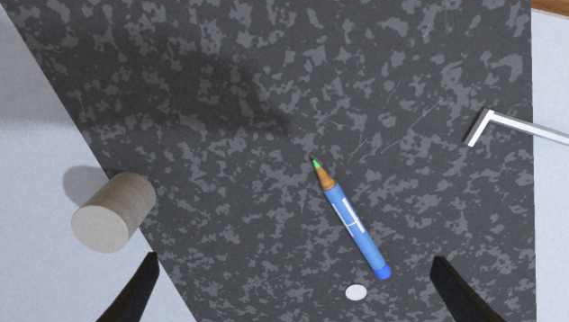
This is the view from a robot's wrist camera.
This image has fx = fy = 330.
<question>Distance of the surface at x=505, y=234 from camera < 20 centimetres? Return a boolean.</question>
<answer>False</answer>
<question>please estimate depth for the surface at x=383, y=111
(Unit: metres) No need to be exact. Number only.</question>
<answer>0.24</answer>
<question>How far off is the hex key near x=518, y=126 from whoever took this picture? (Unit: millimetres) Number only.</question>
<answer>234</answer>
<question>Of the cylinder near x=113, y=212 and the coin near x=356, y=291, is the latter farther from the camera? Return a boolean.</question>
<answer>True</answer>
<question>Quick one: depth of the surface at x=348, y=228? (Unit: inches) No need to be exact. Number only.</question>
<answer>10</answer>
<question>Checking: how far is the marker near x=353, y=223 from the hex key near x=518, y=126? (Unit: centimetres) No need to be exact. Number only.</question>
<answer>13</answer>
